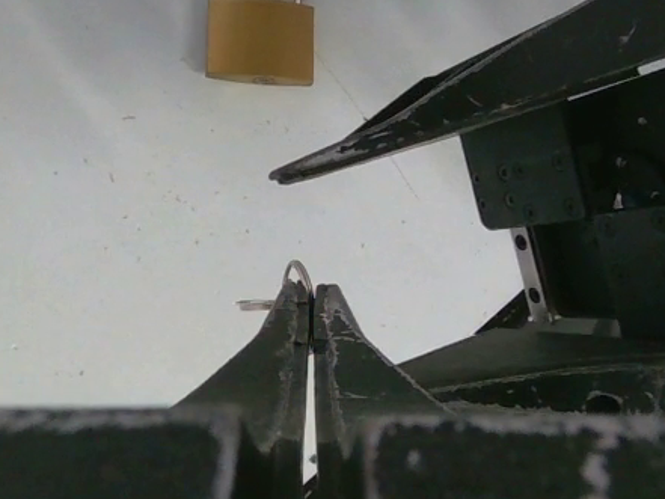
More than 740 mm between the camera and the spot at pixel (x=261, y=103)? No.
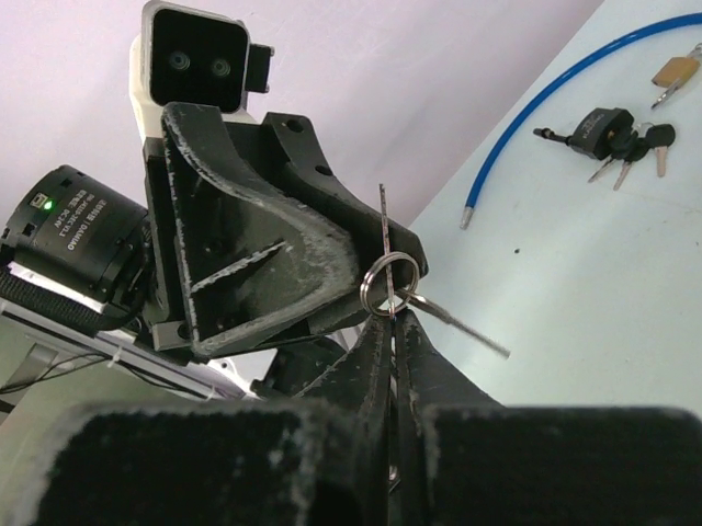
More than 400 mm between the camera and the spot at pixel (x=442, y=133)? Yes.
